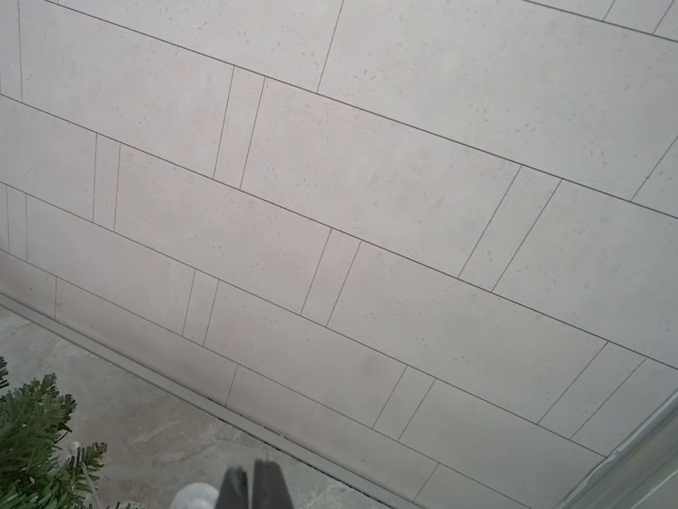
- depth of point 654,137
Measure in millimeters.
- 433 mm
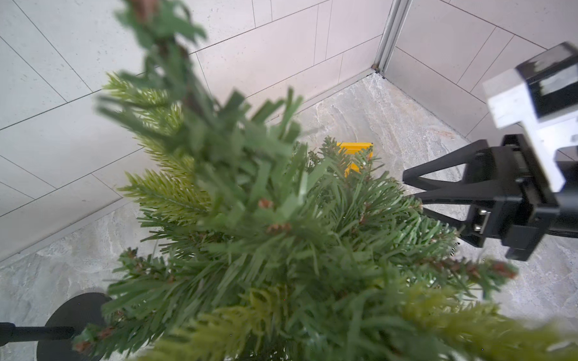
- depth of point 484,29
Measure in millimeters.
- 479 mm
